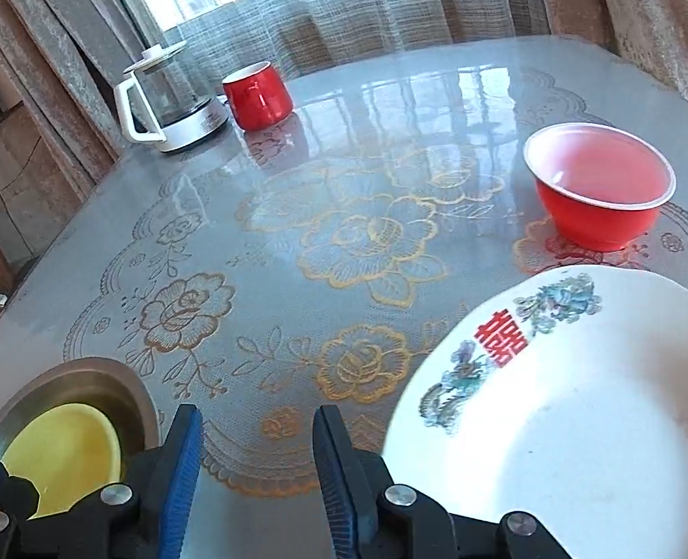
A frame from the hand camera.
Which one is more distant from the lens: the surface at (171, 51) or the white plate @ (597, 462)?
the surface at (171, 51)
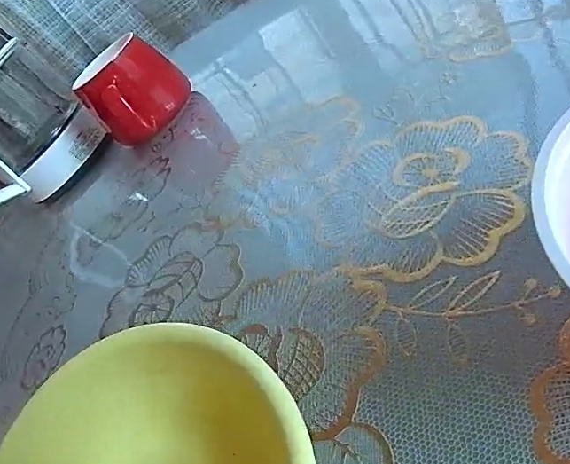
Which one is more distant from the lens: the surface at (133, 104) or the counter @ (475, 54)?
the surface at (133, 104)
